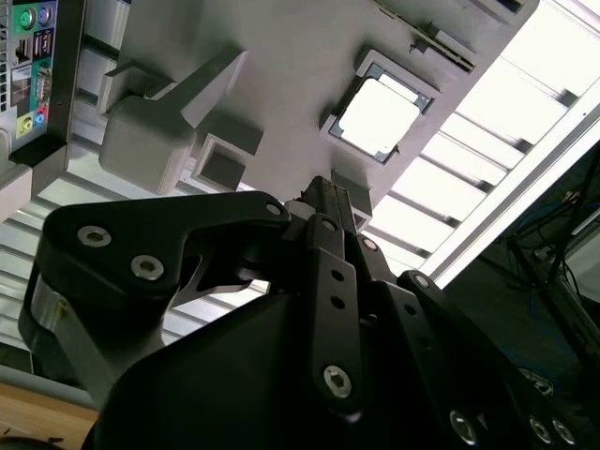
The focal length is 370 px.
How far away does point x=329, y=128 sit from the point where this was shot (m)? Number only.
0.26
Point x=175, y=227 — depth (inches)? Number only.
4
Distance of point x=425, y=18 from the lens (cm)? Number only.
22
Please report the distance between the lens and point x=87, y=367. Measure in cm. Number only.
7
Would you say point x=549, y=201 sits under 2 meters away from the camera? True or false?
true
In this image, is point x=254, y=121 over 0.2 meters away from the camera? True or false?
true
